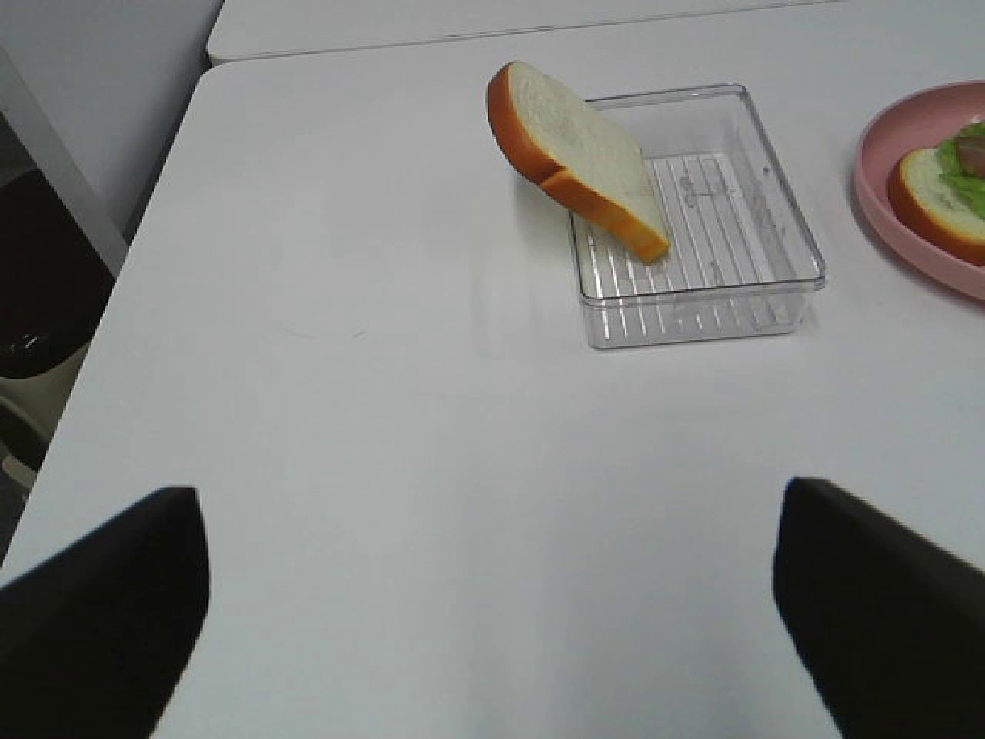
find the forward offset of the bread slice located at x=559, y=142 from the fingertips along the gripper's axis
Roughly 13.8 inches.
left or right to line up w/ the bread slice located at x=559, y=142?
The bread slice located at x=559, y=142? right.
